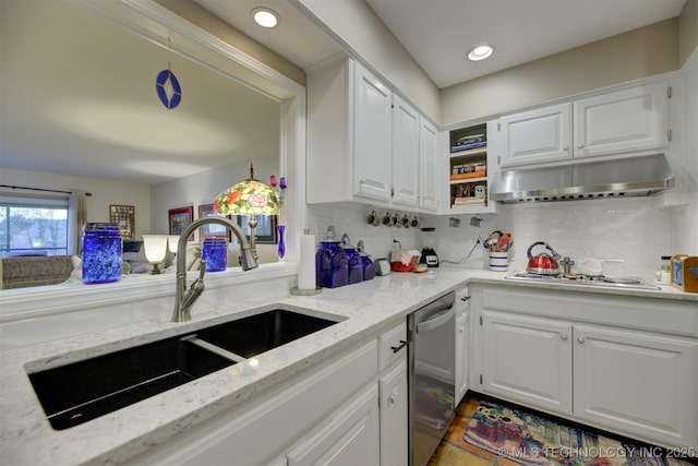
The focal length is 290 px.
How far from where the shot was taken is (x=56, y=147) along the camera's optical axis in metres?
2.99

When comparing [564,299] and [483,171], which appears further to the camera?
[483,171]

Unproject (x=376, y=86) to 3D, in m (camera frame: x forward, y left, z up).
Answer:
(1.71, -0.17, 0.88)

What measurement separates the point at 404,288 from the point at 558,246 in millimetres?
1517

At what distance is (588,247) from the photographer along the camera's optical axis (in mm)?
2170

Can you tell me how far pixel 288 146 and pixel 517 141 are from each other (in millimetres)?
1778

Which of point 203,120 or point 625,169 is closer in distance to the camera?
point 625,169

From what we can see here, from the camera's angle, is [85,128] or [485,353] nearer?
[485,353]

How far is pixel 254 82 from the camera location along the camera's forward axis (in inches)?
59.3

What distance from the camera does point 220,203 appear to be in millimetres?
1642

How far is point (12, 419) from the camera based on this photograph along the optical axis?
0.48 meters

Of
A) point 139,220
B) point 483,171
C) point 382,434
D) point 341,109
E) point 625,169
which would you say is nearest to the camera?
point 382,434

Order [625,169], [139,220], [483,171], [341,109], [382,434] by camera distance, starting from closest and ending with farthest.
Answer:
[382,434] < [341,109] < [625,169] < [483,171] < [139,220]

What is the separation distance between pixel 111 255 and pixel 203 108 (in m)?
1.98

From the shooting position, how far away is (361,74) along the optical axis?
1577mm

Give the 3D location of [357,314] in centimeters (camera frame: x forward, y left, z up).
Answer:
(112, -3, -32)

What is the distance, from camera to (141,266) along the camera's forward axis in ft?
6.33

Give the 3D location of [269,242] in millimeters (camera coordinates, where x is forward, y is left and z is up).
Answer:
(2752, 763, -95)

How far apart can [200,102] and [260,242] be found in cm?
135

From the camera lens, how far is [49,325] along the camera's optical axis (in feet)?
2.80

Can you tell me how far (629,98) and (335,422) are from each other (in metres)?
2.60

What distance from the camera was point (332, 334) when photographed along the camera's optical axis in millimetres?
905

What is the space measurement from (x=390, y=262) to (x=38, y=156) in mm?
3798
